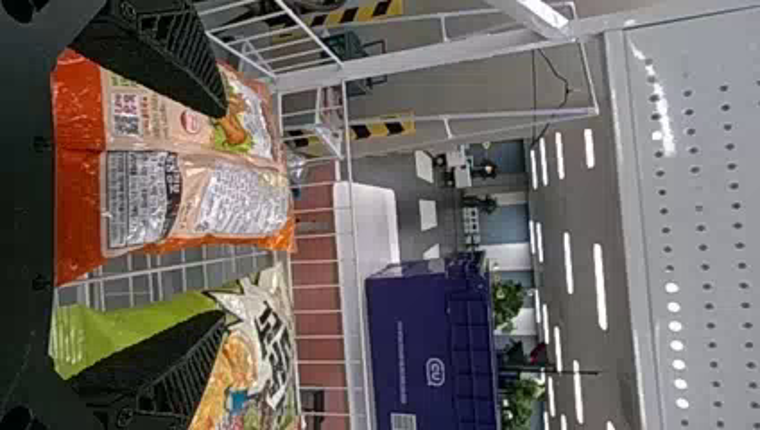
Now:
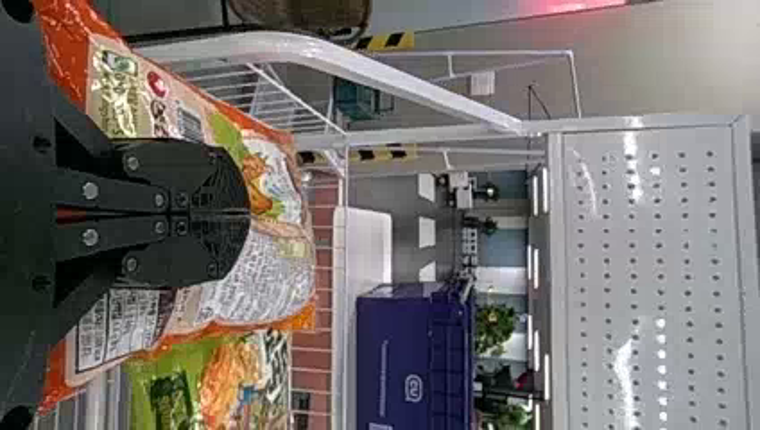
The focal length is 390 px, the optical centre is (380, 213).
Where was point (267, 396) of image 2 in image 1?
[268, 401]
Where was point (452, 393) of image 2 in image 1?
[478, 372]
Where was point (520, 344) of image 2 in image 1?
[529, 319]
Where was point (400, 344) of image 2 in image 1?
[417, 326]
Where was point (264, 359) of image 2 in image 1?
[259, 353]
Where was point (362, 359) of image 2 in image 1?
[377, 345]
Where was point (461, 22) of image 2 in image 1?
out of view
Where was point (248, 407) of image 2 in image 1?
[241, 418]
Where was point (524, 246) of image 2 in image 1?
[525, 221]
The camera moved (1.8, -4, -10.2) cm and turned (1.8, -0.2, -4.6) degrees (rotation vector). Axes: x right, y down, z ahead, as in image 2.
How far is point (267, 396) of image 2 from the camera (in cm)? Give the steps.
Match in image 1: (268, 401)
Lens distortion: small
Corrected for the turn = (268, 401) rotated by (-1.8, 0.2, 4.6) degrees = (252, 406)
Disparity in x = 252 - 267 = -15 px
Pixels from centre = 252 - 380 = -128 px
Depth = (focal length * move right - pixels from centre * move ahead) / disparity = (390 * 1.8 - (-128) * (-10.2)) / (-15) = (702 - 1305.6) / (-15) = -603.6 / (-15) = 40.2 cm
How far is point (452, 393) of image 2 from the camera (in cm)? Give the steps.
Match in image 1: (478, 372)
Lens distortion: small
Corrected for the turn = (478, 372) rotated by (-1.8, 0.2, 4.6) degrees = (467, 394)
Disparity in x = 467 - 452 = 15 px
Pixels from centre = 467 - 380 = 87 px
Depth = (focal length * move right - pixels from centre * move ahead) / disparity = (390 * 1.8 - 87 * (-10.2)) / 15 = (702 - (-887.4)) / 15 = 1589.4 / 15 = 106.0 cm
